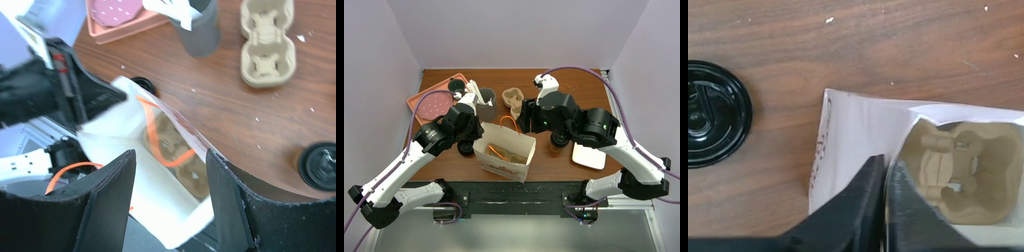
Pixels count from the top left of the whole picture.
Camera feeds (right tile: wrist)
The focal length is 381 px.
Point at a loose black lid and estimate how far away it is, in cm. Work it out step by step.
Position in the image: (689, 112)
Edge pixels: (689, 60), (689, 168)
Apparent size = 168 − 60 = 108 px
Physical size ≈ 8.9 cm
Depth = focal length × physical size / apparent size = 381 × 8.9 / 108 = 31.4 cm
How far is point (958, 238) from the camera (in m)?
0.077
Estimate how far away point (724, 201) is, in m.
0.349
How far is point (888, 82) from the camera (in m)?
0.393
